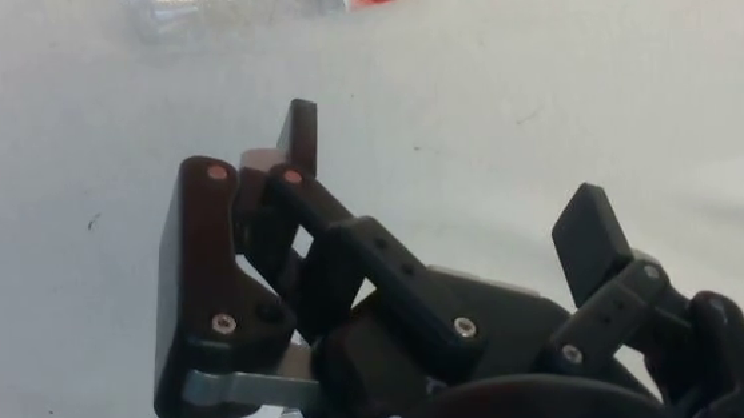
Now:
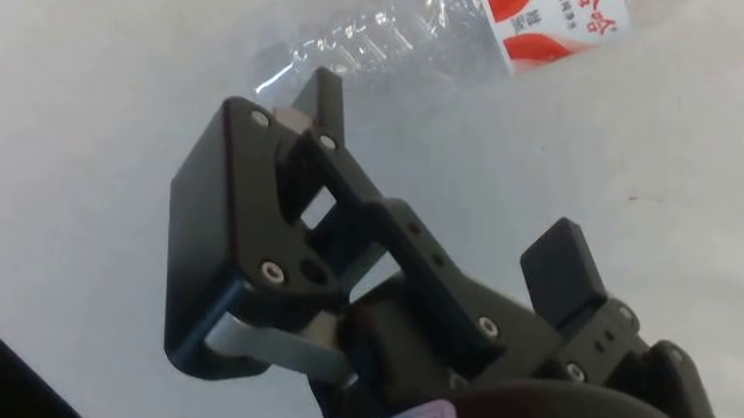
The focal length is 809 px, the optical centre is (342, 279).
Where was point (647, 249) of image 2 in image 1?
[425, 196]
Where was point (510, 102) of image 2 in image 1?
[330, 50]
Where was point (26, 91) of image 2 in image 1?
out of view
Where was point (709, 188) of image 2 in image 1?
[475, 146]
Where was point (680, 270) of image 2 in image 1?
[448, 217]
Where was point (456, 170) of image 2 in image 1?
[278, 108]
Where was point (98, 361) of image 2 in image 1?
out of view
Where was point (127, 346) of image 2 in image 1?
out of view
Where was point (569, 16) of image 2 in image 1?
out of view
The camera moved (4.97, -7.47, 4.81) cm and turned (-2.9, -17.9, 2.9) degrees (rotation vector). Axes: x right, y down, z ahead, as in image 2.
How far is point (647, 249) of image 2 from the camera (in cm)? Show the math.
Same point in image 1: (425, 196)
Lens distortion: small
With the camera's turn undone = (425, 196) rotated by (2.9, 17.9, -2.9) degrees = (694, 134)
Disparity in y = 134 - 249 = -115 px
Pixels from centre = 134 - 279 = -145 px
Depth = (focal length * move down - pixels from centre * move ahead) / disparity = (809 * (-7.47) - (-145) * 4.81) / (-115) = (-6043.23 - (-697.45)) / (-115) = -5345.78 / (-115) = 46.5 cm
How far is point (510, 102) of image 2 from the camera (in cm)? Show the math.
Same point in image 1: (330, 50)
Lens distortion: small
With the camera's turn undone = (330, 50) rotated by (2.9, 17.9, -2.9) degrees = (578, -12)
Disparity in y = -12 - 102 = -114 px
Pixels from centre = -12 - 279 = -291 px
Depth = (focal length * move down - pixels from centre * move ahead) / disparity = (809 * (-7.47) - (-291) * 4.81) / (-114) = (-6043.23 - (-1399.71)) / (-114) = -4643.52 / (-114) = 40.7 cm
